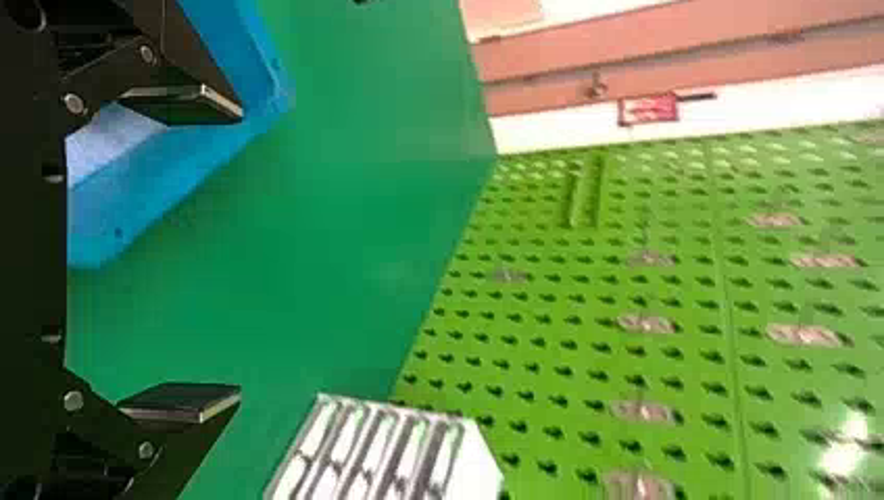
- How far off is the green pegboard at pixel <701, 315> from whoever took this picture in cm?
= 68.0
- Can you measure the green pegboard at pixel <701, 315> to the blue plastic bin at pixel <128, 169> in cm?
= 73.4
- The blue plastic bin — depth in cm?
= 33.3
